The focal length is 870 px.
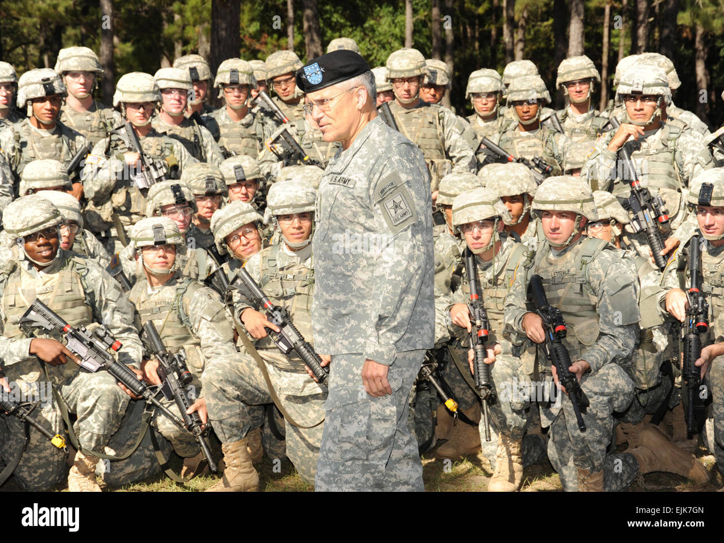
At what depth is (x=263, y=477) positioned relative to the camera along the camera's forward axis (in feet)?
25.4

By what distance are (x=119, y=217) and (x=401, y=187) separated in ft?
21.5

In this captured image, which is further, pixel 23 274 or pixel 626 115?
pixel 626 115

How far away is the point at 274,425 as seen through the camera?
26.3 ft

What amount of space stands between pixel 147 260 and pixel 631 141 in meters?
5.47

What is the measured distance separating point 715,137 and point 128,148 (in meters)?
6.51

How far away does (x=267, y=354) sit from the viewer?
7708mm

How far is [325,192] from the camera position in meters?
4.73

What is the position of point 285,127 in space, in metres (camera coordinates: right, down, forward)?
(-0.98, -1.86, 11.24)

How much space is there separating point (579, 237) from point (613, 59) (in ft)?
122

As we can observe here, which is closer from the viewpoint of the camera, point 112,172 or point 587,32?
point 112,172

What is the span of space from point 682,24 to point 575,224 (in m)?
24.2

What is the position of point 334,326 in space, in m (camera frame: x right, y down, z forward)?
(-0.15, 0.30, 4.77)

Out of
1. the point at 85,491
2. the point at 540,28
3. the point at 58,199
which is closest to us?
the point at 85,491

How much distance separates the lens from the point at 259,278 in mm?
7642

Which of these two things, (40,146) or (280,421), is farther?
(40,146)

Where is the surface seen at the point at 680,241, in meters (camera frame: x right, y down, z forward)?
(3.00, -0.28, 8.22)

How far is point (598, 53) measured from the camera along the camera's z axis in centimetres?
4165

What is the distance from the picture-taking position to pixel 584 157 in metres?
10.8

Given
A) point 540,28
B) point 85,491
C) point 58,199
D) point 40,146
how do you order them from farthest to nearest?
1. point 540,28
2. point 40,146
3. point 58,199
4. point 85,491

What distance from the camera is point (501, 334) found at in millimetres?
7624

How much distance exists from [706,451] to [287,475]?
12.3 ft

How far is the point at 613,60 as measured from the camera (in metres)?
41.6
